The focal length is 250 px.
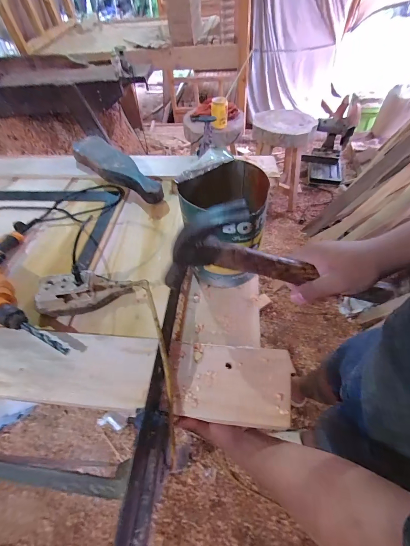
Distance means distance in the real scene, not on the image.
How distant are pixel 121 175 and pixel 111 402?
616 millimetres

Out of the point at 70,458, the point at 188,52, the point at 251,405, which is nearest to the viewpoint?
the point at 251,405

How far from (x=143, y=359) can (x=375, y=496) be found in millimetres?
363

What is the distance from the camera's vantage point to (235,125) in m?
1.599

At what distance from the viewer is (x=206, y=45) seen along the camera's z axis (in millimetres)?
1972

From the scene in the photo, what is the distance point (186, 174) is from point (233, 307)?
269mm

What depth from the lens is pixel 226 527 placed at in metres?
0.905

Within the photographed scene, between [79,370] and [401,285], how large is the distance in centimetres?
54.8

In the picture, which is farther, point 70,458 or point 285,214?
point 285,214

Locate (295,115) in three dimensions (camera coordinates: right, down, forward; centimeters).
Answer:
(56.8, -99.2, 160.7)

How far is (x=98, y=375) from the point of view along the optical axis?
0.456 meters

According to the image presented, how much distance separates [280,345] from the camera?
132.2 cm

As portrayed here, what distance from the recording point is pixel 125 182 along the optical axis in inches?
30.03

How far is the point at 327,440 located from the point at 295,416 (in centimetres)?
60.4

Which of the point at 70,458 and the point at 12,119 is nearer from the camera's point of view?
the point at 70,458

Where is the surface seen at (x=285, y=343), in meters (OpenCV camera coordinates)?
(0.418, 0.366, 1.326)

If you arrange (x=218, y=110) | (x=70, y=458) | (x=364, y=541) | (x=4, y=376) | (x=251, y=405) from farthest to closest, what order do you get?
1. (x=218, y=110)
2. (x=70, y=458)
3. (x=4, y=376)
4. (x=251, y=405)
5. (x=364, y=541)

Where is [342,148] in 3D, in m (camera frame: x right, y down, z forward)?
(1.152, -1.046, 2.138)

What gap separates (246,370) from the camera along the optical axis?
0.444 meters

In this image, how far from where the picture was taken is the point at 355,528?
25.9 centimetres

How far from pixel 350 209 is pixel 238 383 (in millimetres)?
1570

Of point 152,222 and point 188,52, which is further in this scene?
point 188,52

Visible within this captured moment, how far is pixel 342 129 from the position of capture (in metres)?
2.022
